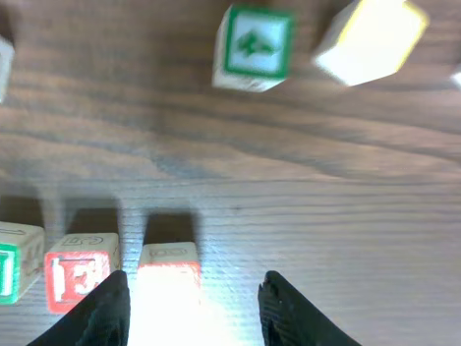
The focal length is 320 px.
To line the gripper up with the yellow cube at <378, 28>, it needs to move 8.7 centimeters right.
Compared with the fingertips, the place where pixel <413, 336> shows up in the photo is lower.
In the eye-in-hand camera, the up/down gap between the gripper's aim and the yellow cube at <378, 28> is 7.0 centimeters up.
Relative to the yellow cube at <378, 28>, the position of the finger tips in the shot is lower.
